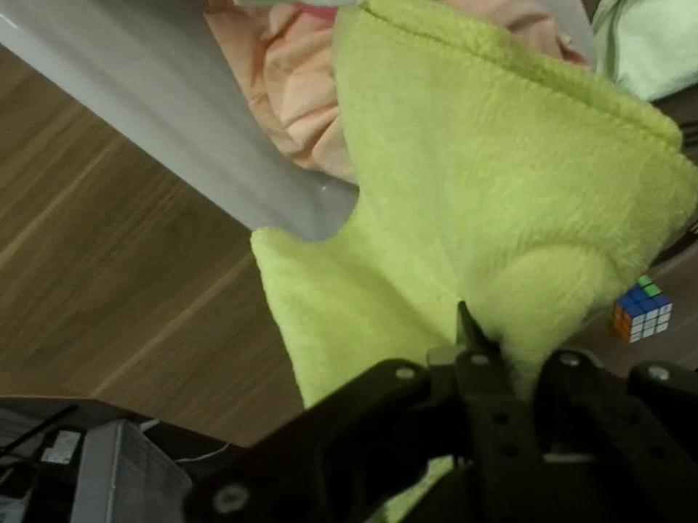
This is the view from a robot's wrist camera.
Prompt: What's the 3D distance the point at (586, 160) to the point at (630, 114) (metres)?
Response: 0.014 metres or so.

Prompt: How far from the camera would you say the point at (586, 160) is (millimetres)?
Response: The point at (586, 160) sits about 120 millimetres away.

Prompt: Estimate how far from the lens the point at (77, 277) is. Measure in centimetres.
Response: Close to 51.6 centimetres.

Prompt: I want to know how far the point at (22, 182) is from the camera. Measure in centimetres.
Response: Approximately 44.7 centimetres.

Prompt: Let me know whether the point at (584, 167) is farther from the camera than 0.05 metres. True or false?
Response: True.

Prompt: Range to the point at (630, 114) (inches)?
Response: I'd estimate 4.6 inches.

